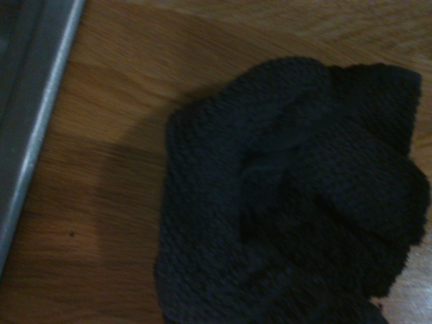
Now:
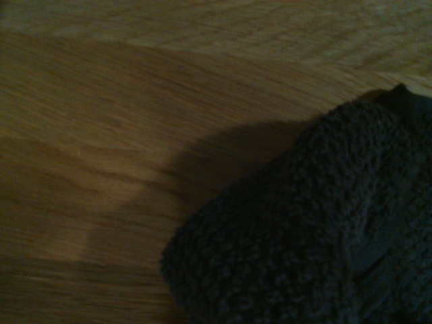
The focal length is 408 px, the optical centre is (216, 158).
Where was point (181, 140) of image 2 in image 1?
[207, 78]
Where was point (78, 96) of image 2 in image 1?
[142, 43]
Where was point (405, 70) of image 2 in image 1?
[366, 45]
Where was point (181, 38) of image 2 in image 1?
[213, 10]
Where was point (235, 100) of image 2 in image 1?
[245, 55]
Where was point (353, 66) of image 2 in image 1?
[330, 39]
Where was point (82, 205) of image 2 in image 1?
[139, 113]
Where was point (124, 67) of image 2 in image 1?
[173, 26]
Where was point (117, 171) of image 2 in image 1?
[162, 94]
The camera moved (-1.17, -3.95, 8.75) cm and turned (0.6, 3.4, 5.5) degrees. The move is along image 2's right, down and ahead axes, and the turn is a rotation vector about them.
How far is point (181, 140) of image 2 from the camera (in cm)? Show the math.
Match in image 1: (207, 78)
Lens distortion: small
With the camera's turn undone = (207, 78) rotated by (-0.6, -3.4, -5.5) degrees = (175, 85)
Disparity in y = 85 - 140 = -55 px
Pixels from centre = 85 - 158 = -73 px
Depth = (focal length · move down - pixels from centre · move ahead) / disparity = (408 · (-3.95) - (-73) · 8.75) / (-55) = (-1611.6 - (-638.75)) / (-55) = -972.85 / (-55) = 17.7 cm
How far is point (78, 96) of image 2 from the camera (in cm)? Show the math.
Match in image 1: (142, 43)
Lens distortion: small
With the camera's turn undone = (142, 43) rotated by (-0.6, -3.4, -5.5) degrees = (106, 55)
Disparity in y = 55 - 96 = -41 px
Pixels from centre = 55 - 158 = -103 px
Depth = (focal length · move down - pixels from centre · move ahead) / disparity = (408 · (-3.95) - (-103) · 8.75) / (-41) = (-1611.6 - (-901.25)) / (-41) = -710.35 / (-41) = 17.3 cm
